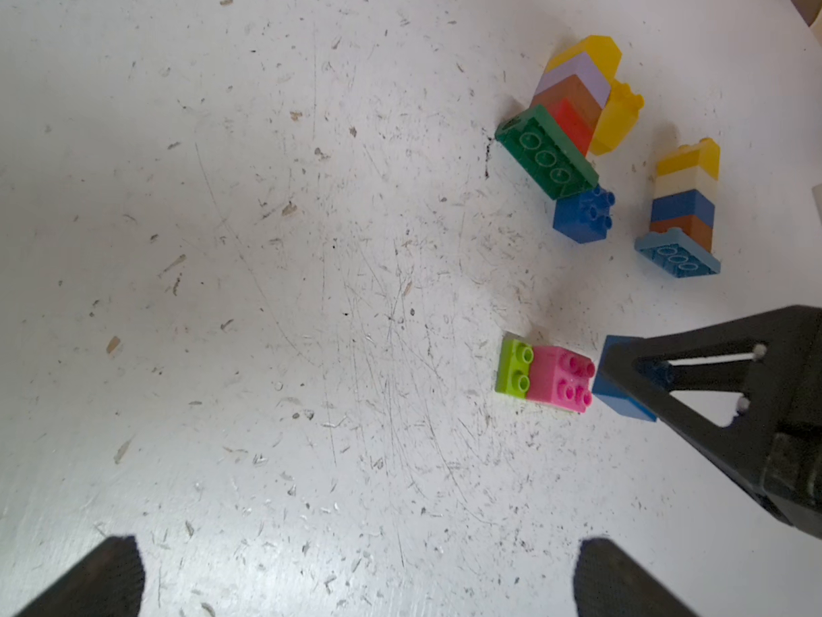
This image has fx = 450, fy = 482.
1. If the lime oblong brick located at (516,352) were slid right in the camera's view with the gripper held still, would the two get closer?
No
2. Is nudging the lime oblong brick located at (516,352) to the right in the camera frame the way to close the gap between it and the gripper?
No
3. Would the dark green brick located at (533,139) have a smaller row number than the lime oblong brick located at (516,352) in an image array where row 0 is the top?
Yes
4. If this photo were mirrored left to right, would the blue brick located at (583,220) end up on the right half?
No
